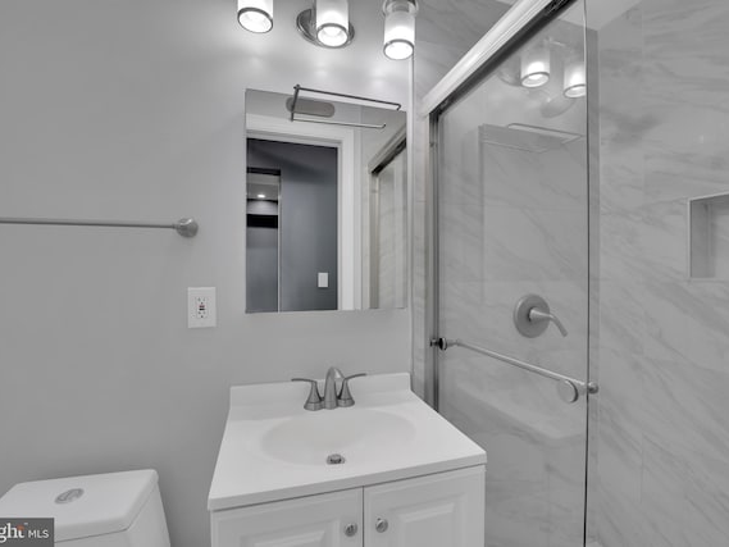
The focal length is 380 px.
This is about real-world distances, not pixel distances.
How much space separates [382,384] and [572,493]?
61 cm

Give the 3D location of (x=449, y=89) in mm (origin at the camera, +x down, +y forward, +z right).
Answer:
(-583, 1188, 269)

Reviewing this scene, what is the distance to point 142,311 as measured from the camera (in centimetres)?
112

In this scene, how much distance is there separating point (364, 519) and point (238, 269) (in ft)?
2.52

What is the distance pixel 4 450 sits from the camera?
104cm

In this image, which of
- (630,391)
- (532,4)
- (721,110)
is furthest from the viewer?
(630,391)

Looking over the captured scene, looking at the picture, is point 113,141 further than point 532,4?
Yes

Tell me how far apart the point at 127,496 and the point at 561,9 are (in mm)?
1549

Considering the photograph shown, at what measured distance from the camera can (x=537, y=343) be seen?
3.20ft

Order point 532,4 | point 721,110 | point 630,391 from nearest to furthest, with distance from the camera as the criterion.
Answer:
point 532,4, point 721,110, point 630,391

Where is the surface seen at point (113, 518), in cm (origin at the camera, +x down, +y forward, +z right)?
(56, 89, -57)

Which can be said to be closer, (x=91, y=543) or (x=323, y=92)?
(x=91, y=543)

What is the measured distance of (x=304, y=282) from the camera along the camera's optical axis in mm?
1208

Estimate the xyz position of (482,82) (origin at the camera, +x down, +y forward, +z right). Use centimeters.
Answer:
(-56, 110, 35)

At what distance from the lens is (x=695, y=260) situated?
1.11 m

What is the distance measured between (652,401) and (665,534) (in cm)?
42

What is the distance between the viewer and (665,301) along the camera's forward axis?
118 cm

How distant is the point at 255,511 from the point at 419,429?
453 millimetres

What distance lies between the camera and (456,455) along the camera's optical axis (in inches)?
33.8

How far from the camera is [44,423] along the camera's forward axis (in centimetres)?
106

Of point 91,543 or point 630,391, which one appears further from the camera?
point 630,391

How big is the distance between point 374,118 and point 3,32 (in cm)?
104

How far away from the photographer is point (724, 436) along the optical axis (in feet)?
3.38
